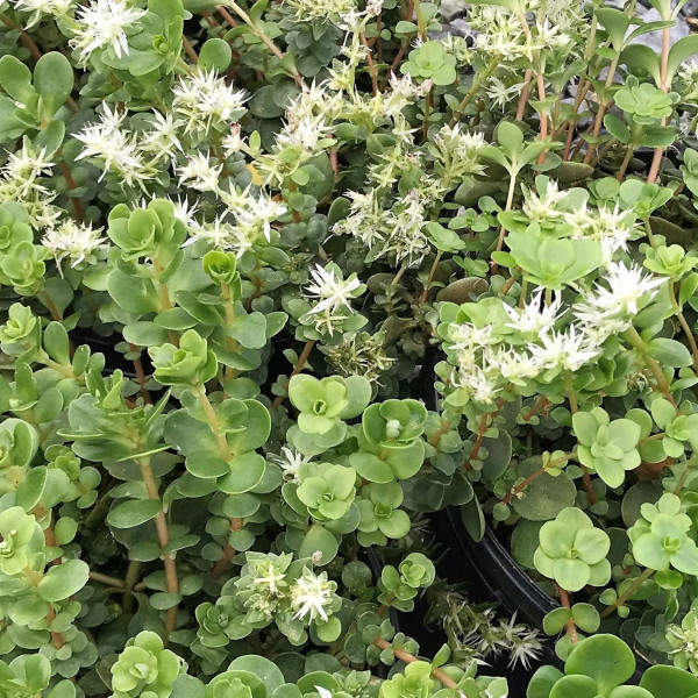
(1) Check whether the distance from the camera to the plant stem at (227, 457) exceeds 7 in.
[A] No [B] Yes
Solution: B
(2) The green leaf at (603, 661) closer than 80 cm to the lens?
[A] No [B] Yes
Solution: B
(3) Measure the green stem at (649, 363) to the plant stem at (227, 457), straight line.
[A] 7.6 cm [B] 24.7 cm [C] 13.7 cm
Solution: C
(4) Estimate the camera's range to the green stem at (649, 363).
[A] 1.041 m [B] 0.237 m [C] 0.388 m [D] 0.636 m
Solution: C
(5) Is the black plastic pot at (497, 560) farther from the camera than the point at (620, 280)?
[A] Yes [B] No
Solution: A
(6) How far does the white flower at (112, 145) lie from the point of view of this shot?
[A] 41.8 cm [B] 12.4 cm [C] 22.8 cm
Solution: A
